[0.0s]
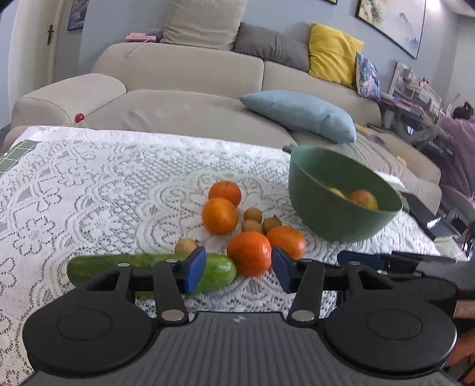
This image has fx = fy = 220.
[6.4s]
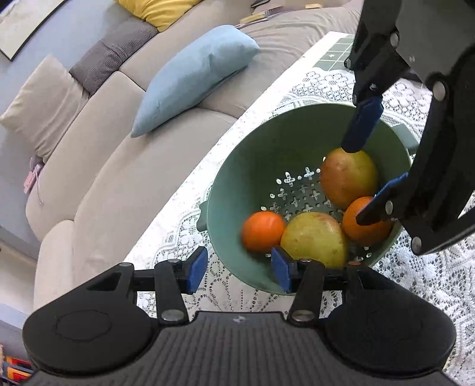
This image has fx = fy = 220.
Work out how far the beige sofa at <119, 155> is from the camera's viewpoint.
About 74.2 centimeters.
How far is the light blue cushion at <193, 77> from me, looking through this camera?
52.3 centimeters from the camera.
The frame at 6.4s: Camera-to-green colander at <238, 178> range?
I'd say 25.4 centimeters.
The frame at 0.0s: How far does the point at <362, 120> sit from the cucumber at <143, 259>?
Estimated: 162.8 centimeters.
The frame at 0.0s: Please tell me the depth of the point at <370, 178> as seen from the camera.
Its depth is about 35.8 centimeters.
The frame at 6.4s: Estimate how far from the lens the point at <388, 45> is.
I'd estimate 7.0 centimeters.
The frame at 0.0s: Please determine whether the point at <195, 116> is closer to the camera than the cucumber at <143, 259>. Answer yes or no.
No
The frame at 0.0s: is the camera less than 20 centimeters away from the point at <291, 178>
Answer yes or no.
No
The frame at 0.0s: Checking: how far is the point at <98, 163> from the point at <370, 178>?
Straight line: 49.3 centimeters.
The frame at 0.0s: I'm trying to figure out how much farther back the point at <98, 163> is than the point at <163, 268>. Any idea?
Estimated 23.5 centimeters.
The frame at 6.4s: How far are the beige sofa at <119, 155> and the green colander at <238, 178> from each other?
It's about 68.0 centimeters.
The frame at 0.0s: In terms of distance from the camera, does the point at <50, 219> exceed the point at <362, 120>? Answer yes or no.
No
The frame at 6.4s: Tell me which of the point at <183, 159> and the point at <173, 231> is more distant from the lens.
The point at <183, 159> is more distant.
